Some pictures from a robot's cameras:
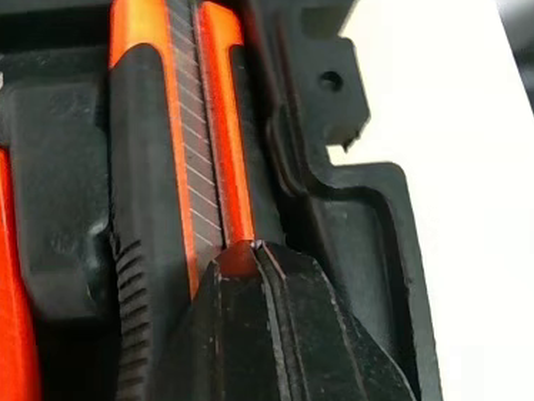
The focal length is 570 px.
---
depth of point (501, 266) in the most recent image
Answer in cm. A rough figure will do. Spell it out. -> thirteen centimetres
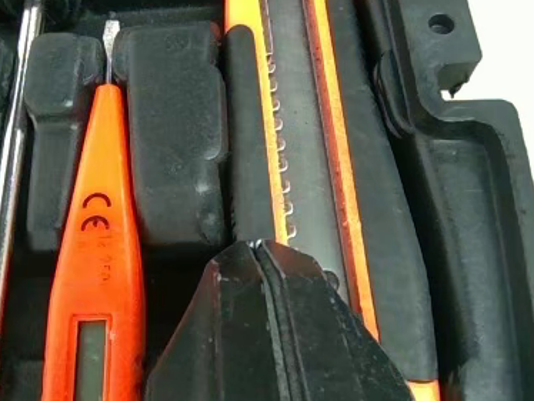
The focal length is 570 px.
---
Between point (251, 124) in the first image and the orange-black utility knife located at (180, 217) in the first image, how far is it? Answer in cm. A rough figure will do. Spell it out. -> three centimetres
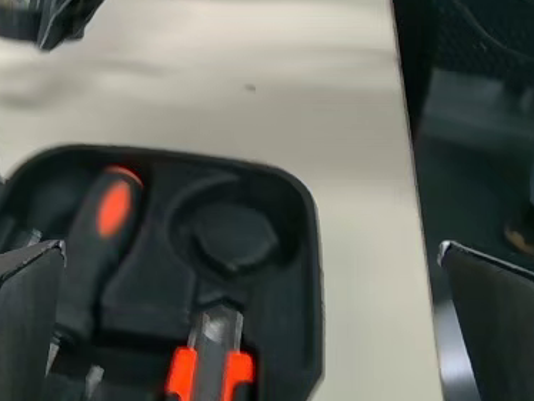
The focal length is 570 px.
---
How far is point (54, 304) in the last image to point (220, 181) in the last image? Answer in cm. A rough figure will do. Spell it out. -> sixteen centimetres
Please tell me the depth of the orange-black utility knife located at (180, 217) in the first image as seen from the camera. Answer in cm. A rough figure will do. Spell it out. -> ten centimetres
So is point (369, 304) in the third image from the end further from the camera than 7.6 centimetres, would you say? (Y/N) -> Y
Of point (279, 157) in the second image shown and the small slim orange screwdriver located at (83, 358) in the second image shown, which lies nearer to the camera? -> the small slim orange screwdriver located at (83, 358) in the second image shown
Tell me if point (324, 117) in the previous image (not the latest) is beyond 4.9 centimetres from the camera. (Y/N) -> Y
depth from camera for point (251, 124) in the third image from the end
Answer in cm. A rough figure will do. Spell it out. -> twelve centimetres
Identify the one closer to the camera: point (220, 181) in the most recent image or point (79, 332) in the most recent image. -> point (79, 332) in the most recent image
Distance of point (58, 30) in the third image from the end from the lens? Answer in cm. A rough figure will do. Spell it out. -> thirteen centimetres
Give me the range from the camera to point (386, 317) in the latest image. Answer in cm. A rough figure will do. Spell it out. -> twenty-three centimetres
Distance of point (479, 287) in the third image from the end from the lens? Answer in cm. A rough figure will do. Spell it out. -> twelve centimetres
